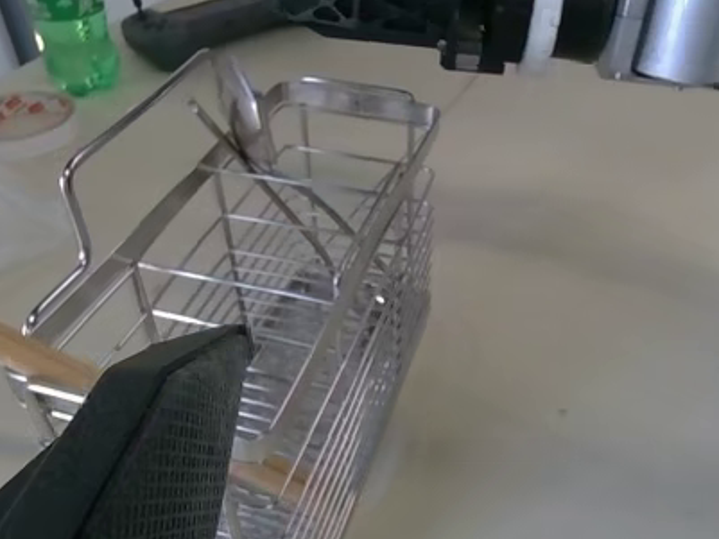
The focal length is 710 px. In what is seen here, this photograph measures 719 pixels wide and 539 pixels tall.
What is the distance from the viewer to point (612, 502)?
312 millimetres

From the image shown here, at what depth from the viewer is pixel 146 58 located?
708mm

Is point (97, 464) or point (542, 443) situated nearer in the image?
point (97, 464)

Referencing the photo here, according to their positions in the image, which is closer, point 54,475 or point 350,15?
point 54,475

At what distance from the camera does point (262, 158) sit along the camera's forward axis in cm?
29.7

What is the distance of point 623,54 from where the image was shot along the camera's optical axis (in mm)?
271

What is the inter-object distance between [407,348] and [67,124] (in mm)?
384

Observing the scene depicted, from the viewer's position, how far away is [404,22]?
0.868ft

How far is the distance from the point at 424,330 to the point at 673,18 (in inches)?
8.35

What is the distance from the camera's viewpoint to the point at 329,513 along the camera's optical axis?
28.6cm

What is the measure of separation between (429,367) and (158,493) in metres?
0.321

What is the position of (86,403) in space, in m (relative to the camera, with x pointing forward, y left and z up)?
(0.073, 0.027, -0.014)

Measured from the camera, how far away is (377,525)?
1.029 ft

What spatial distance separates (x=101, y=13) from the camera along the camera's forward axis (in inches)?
25.55

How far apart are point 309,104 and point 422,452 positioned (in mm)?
175

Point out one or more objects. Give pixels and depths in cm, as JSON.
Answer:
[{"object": "metal spoon", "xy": [242, 117], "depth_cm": 28.3}]

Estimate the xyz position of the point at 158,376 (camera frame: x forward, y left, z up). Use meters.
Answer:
(0.077, 0.021, -0.011)
